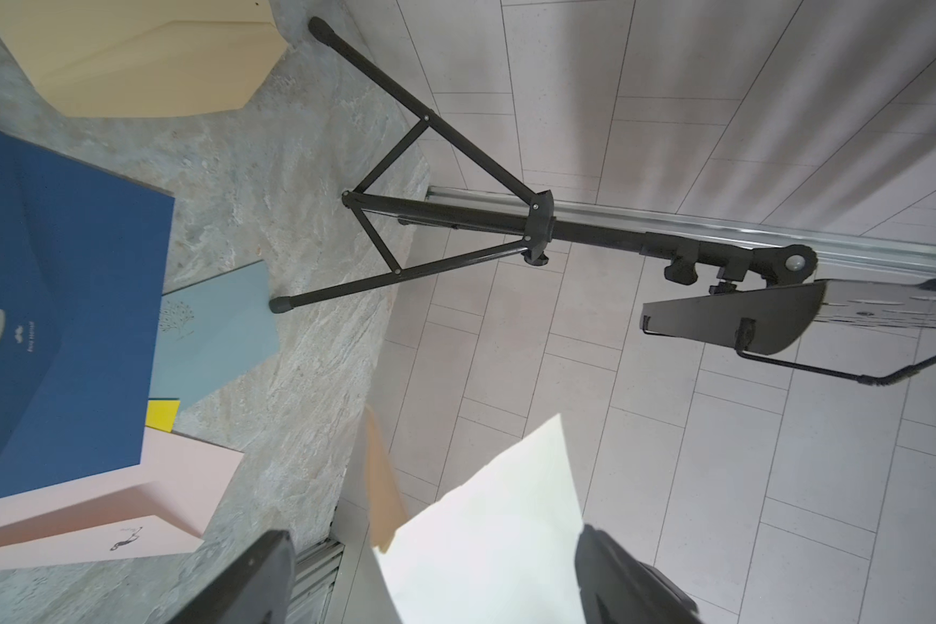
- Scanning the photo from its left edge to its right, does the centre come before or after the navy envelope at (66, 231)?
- after
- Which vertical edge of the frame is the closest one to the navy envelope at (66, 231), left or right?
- left
